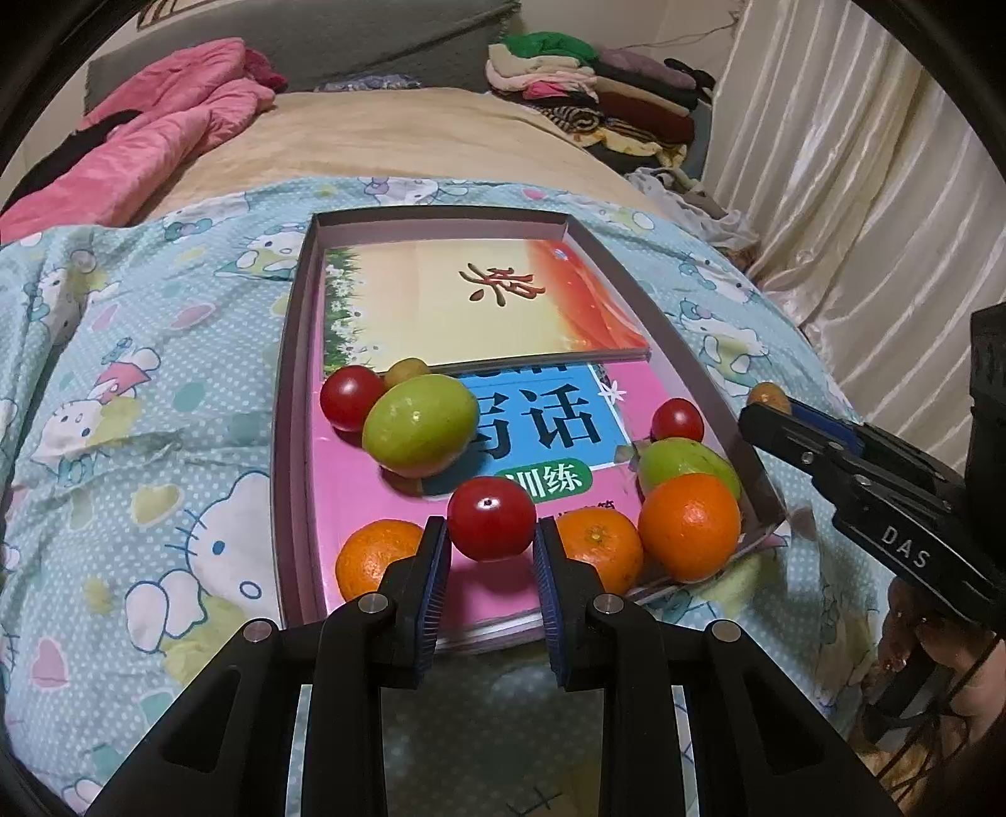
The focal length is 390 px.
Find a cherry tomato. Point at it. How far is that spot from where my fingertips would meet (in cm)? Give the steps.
Where the fingertips would meet: at (494, 531), depth: about 13.1 cm
Cherry tomato: at (490, 515), depth: about 10.7 cm
Ahead = object depth - fingertip depth = 10.7 - 13.1 = -2.4 cm
Right of the fingertips: about -0.1 cm
Down from the fingertips: about -1.1 cm
Distance = sqrt(ahead^2 + right^2 + down^2) = sqrt((-2.4)^2 + (-0.1)^2 + (-1.1)^2) = 2.6 cm
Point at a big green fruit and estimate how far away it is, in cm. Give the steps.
Location: (424, 421)
Opposite edges: (381, 464), (462, 384)
Size in the image = sqrt((462 - 381)^2 + (464 - 384)^2) = 114 px
Real size: about 4.5 cm
Distance from the camera = focal length * real size / size in the image = 390 * 4.5 / 114 = 15.4 cm
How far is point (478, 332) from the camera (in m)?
0.217
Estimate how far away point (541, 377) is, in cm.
21.6
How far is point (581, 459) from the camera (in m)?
0.189
